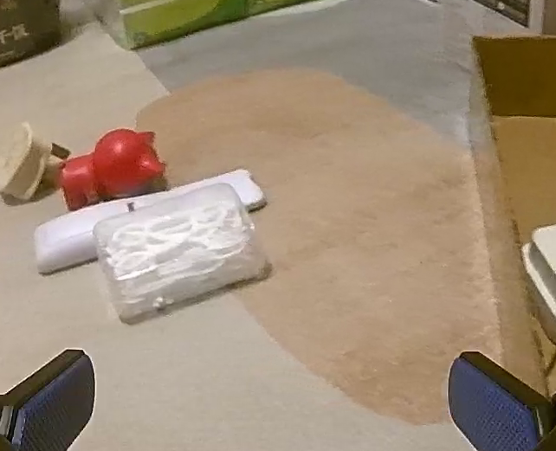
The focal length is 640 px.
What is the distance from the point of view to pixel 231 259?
13.24 inches

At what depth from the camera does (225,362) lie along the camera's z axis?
0.305 m

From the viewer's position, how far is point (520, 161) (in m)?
0.400

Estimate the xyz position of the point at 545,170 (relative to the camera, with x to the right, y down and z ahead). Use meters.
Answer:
(0.170, -0.034, 0.388)

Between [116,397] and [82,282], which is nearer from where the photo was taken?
[116,397]

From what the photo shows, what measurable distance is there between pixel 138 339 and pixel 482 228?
0.200m

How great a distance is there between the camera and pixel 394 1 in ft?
2.101

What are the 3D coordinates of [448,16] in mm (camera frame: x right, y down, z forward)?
(141, -172, 503)

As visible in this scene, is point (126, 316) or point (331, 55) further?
point (331, 55)

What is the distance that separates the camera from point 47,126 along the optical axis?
0.509 metres

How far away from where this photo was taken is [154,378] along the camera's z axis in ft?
0.987

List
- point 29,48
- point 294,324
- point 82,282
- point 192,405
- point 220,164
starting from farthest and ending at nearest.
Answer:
point 29,48 > point 220,164 > point 82,282 > point 294,324 > point 192,405

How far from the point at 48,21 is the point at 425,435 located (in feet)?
1.882

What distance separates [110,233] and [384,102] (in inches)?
9.34

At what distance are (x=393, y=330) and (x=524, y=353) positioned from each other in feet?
0.291

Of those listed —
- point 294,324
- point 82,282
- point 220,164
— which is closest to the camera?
point 294,324

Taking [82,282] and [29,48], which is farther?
[29,48]

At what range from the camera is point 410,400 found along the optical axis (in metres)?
0.277

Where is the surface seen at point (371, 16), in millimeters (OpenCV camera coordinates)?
(93, -204, 610)

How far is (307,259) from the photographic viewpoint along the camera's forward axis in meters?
0.356

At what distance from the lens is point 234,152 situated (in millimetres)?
445

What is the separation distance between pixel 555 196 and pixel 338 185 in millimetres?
136

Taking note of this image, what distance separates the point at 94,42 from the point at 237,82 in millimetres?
209
